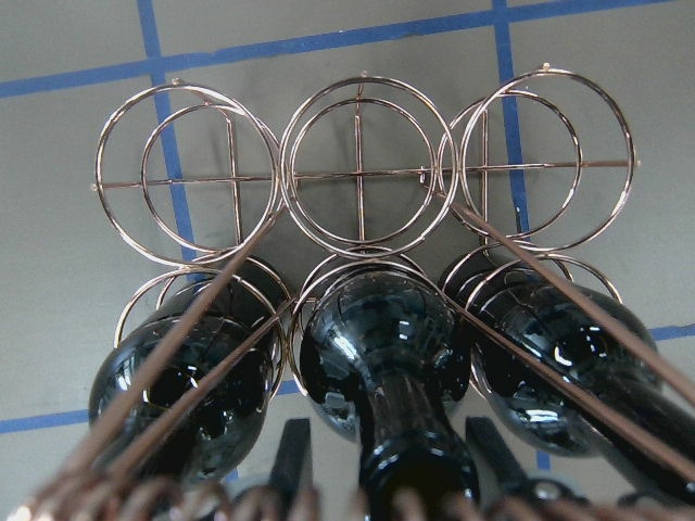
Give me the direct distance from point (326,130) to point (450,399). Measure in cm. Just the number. 20.9
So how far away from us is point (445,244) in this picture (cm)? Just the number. 35.4
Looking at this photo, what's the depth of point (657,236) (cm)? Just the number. 36.1
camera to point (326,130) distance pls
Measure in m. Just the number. 0.342
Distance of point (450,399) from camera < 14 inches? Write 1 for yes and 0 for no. 1
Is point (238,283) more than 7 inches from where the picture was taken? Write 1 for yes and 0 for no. 1
